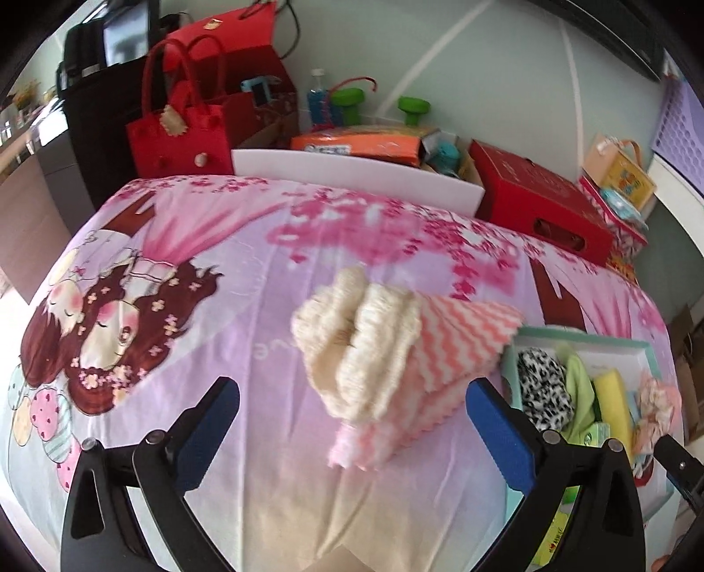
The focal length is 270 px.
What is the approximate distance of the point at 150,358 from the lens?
18.4cm

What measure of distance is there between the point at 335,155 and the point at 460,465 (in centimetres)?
40.9

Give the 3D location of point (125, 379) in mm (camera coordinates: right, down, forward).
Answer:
(-197, 67, 167)

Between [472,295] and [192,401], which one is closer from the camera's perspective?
[192,401]

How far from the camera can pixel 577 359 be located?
16.5 cm

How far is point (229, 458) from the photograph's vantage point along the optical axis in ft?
0.492

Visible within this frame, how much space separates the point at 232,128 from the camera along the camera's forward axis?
1.167 feet

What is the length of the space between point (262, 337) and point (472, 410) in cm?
16.8

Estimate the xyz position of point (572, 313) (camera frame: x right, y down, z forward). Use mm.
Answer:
(284, 13, 260)

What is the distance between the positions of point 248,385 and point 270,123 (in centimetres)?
53.9

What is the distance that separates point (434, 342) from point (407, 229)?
0.177 m

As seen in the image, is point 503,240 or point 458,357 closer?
point 458,357

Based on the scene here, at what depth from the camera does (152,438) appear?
2.33 inches

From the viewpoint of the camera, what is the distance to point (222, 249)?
0.271 meters

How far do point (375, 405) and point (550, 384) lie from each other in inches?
5.93

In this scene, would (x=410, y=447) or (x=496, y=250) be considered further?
(x=496, y=250)

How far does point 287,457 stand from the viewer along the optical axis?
15.7 cm

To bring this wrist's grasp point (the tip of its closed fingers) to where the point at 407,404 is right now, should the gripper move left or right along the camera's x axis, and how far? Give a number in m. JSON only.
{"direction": "right", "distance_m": 0.038}

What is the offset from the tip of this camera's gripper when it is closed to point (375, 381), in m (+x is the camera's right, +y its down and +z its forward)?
(0.013, 0.005, 0.001)

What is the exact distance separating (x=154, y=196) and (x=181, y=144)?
14.1cm

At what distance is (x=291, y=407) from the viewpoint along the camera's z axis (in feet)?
0.591

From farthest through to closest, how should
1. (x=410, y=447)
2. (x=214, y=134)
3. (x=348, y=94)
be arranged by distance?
(x=348, y=94)
(x=214, y=134)
(x=410, y=447)

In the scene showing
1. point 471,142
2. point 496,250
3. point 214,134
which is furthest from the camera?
point 471,142

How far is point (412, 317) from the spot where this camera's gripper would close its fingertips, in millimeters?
42

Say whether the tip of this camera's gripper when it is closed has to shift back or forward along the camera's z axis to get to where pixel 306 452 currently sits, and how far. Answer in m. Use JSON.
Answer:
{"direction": "forward", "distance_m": 0.031}

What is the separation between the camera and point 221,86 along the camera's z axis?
0.347 meters

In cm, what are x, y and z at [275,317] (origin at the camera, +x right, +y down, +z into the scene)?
(-6.4, 1.3, 22.5)
